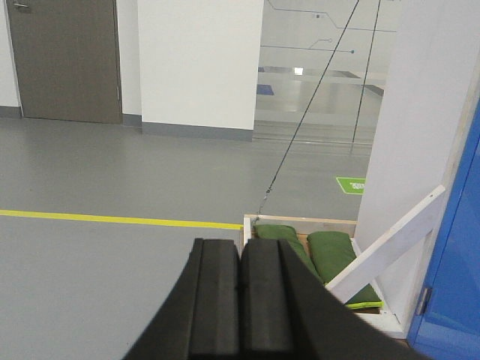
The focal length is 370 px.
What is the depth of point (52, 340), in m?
1.18
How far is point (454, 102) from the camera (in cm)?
102.2
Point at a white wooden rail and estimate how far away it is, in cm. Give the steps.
Position in the image: (414, 226)
Opposite edges: (383, 235), (401, 255)
Size in pixels = √((401 − 383)² + (255 − 235)²) = 27 px
True size ≈ 8.3 cm
Distance = focal length × true size ÷ size in pixels = 370 × 8.3 ÷ 27 = 113.7 cm
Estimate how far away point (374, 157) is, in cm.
156.9
